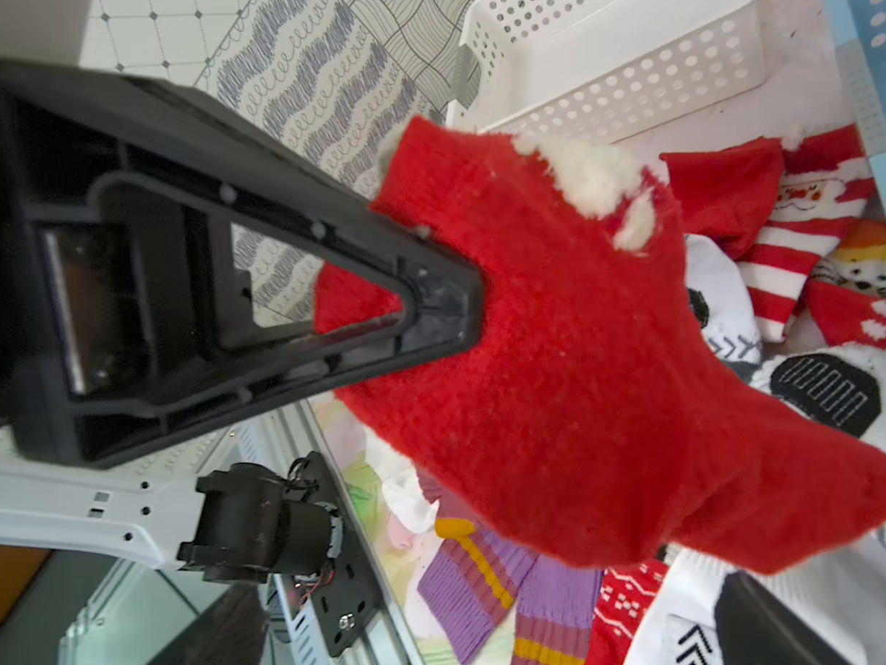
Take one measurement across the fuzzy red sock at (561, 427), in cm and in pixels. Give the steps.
Actual size ≈ 6.2 cm
Edge pixels: (484, 520), (684, 281)
Apparent size = √((684 − 484)² + (520 − 281)²) = 312 px
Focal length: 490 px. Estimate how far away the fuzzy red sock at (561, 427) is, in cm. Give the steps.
Distance = focal length × actual size / apparent size = 490 × 6.2 / 312 = 9.7 cm
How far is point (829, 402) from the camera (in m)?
0.24
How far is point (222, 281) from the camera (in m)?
0.11
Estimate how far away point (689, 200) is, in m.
0.38
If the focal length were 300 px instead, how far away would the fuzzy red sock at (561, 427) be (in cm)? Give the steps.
Distance = focal length × actual size / apparent size = 300 × 6.2 / 312 = 6.0 cm
